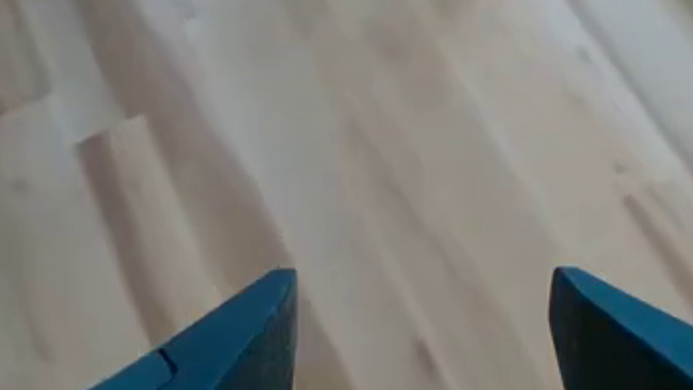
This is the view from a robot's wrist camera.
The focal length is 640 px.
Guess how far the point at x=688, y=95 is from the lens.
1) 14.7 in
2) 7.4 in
1
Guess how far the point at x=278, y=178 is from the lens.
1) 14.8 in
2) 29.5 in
1
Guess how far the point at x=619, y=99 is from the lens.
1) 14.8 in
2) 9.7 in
1
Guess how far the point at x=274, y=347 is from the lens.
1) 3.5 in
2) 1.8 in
1
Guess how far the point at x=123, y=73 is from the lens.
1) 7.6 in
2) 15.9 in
2
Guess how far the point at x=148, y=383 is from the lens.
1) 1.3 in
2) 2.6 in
2
